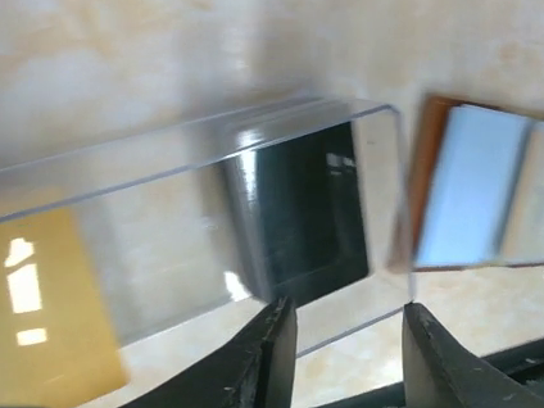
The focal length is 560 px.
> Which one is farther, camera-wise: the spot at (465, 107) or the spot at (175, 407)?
The spot at (465, 107).
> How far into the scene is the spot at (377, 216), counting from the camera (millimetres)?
Approx. 306 millimeters.
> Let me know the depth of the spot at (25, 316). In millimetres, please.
Approx. 205 millimeters.
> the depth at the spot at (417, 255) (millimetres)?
Approx. 318 millimeters.
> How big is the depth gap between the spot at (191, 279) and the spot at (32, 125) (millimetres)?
Approx. 44 millimeters.
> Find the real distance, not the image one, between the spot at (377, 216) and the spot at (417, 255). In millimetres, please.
Approx. 38 millimeters.
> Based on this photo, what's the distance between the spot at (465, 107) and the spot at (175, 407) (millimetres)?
Approx. 265 millimeters.
